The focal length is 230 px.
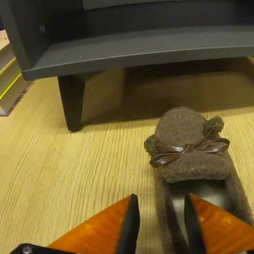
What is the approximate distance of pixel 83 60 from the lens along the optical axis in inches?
8.42

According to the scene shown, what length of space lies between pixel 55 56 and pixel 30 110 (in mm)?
167

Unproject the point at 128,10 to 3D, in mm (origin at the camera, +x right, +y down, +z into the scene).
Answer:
(-4, -233, 354)

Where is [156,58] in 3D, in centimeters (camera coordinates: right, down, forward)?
(2.8, -7.6, 20.9)

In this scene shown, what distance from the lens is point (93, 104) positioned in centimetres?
34.6

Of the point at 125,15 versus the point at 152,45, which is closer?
the point at 152,45

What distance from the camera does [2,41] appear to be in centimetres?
37.7

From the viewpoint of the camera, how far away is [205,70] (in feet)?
1.20

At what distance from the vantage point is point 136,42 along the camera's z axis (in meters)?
0.23

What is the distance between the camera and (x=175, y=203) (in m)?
0.15

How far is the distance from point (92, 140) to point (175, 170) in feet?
0.51

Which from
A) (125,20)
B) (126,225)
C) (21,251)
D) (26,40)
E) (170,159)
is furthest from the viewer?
(125,20)

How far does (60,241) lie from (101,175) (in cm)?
15.4

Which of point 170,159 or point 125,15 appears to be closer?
point 170,159

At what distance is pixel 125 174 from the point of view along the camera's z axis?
245 mm

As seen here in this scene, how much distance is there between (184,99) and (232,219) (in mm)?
241

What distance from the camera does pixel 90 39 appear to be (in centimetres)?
26.0

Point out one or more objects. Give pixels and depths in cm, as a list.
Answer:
- pale wood-grain counter (0, 187): 25.5 cm
